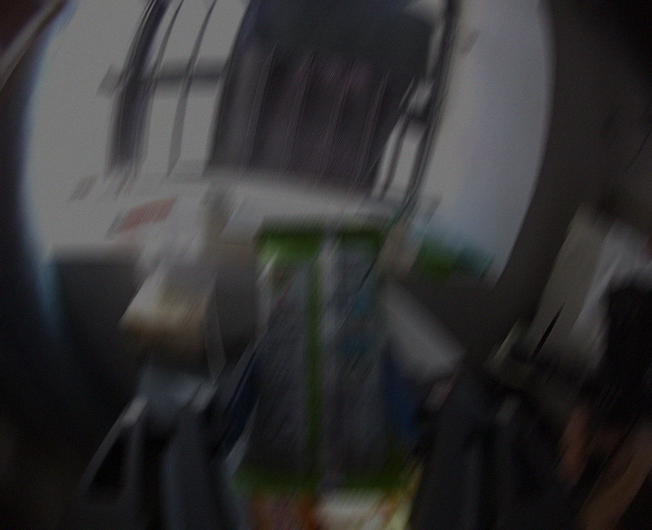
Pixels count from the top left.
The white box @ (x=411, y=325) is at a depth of 0.373 m.
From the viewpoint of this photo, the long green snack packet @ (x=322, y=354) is 0.104 m away.
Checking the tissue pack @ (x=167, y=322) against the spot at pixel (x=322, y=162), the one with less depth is the tissue pack @ (x=167, y=322).
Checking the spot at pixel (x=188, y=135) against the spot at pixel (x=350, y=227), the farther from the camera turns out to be the spot at pixel (x=188, y=135).
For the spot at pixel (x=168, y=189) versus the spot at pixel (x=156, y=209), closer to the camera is the spot at pixel (x=156, y=209).
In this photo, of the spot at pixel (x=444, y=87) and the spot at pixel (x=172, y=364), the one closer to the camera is the spot at pixel (x=172, y=364).
